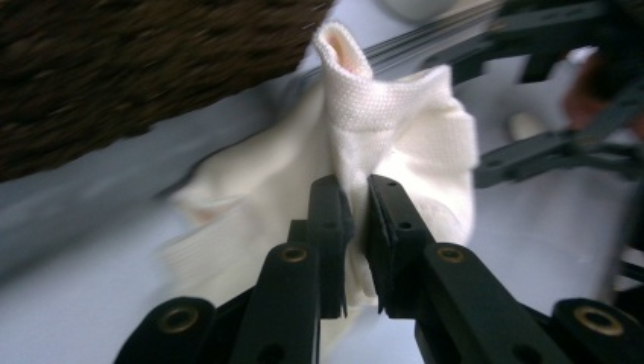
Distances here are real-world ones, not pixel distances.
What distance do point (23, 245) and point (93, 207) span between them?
0.020 meters

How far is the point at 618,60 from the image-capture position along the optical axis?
0.504 ft

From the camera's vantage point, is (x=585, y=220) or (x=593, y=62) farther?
(x=585, y=220)

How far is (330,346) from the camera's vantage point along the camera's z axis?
0.121 meters

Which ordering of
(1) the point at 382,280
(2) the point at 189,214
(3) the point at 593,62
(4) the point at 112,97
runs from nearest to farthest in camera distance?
(1) the point at 382,280, (4) the point at 112,97, (2) the point at 189,214, (3) the point at 593,62

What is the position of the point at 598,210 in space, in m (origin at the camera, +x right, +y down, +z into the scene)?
(0.200, 0.020, 0.236)

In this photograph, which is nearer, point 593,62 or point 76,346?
point 76,346

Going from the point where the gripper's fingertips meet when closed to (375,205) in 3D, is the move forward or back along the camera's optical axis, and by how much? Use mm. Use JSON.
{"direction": "back", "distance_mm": 30}

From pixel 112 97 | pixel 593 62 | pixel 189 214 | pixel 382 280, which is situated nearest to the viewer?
pixel 382 280

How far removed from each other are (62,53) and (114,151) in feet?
0.143

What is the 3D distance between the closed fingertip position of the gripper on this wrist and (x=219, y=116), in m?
0.067

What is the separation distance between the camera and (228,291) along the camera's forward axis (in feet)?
0.341

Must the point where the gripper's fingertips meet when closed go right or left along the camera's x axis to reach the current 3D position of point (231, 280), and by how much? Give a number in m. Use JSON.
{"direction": "left", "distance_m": 0.039}

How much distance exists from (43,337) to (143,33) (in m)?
0.088

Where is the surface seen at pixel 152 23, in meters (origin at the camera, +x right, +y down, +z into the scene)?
(-0.045, -0.042, 0.086)

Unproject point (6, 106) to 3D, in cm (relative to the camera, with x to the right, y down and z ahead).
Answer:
(-7.6, -1.8, 7.8)

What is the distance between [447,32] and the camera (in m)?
0.236

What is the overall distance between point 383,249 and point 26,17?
88 mm

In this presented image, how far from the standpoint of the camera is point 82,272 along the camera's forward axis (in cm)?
9.9

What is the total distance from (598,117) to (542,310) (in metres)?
0.102

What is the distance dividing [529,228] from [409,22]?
0.153 metres

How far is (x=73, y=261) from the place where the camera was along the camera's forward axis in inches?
3.90

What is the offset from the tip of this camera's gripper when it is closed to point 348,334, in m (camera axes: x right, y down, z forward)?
(0.000, 0.051, 0.012)

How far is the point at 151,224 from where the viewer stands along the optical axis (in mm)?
112

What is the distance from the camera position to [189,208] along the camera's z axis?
0.389 ft

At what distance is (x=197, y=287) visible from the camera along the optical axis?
0.111 metres

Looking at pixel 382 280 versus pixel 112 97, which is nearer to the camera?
pixel 382 280
